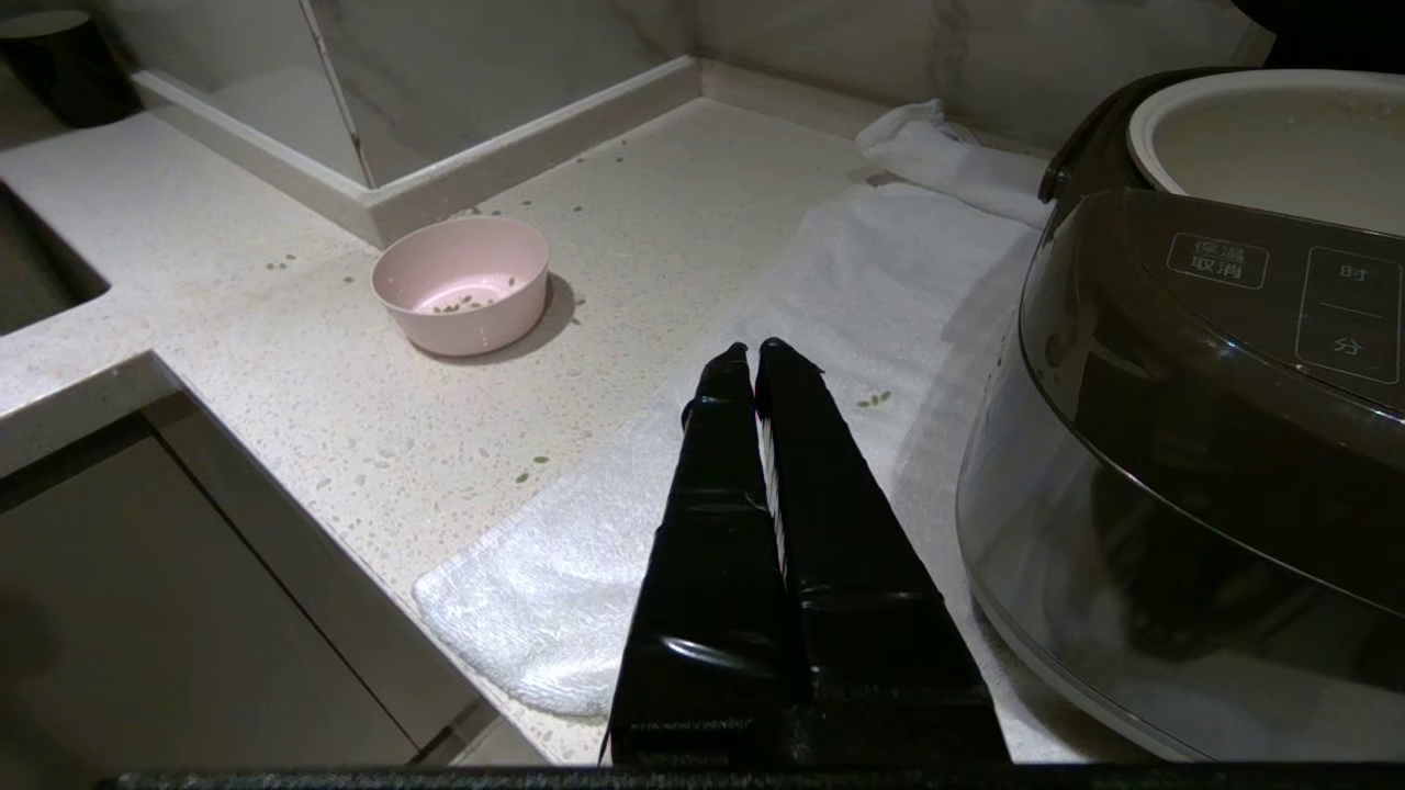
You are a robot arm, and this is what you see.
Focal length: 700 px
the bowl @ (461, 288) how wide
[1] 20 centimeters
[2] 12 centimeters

[2] 12 centimeters

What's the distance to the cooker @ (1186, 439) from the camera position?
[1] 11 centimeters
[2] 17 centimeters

[2] 17 centimeters

